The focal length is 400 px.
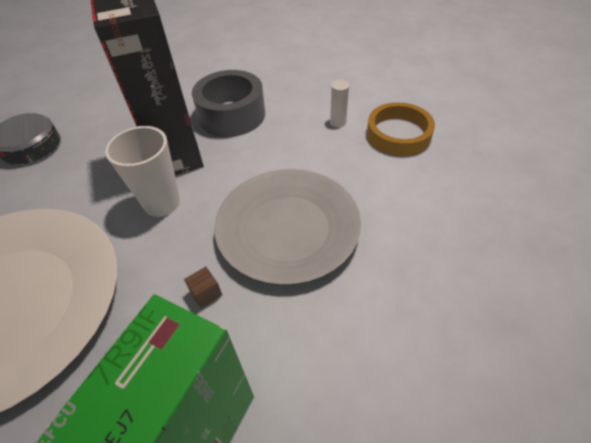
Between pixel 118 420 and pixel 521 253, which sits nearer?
pixel 118 420

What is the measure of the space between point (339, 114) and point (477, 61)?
1.030 feet

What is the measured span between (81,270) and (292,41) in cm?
57.1

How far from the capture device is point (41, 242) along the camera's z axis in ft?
1.563

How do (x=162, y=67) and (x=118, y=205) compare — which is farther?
(x=118, y=205)

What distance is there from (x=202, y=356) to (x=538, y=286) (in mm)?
368

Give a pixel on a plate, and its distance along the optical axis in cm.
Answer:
(287, 226), 48.3 cm

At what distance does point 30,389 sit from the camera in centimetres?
35.8

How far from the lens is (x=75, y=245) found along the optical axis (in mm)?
468

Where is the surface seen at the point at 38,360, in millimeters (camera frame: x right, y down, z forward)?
(-248, 134, 383)

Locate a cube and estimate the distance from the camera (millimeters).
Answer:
(203, 287), 408 millimeters

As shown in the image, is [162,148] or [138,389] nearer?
[138,389]

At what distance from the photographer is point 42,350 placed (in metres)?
0.391

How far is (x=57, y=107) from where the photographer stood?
0.662 m

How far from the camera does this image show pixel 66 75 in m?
0.725

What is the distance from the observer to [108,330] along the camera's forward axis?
1.346ft

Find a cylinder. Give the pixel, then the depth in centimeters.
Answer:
(339, 102), 57.0 centimeters

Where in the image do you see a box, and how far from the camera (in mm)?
(147, 74), 435 mm

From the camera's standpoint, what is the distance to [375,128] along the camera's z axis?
562 mm

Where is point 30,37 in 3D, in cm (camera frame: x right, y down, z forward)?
(-55.0, -38.2, 82.2)

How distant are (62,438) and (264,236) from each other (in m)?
0.294
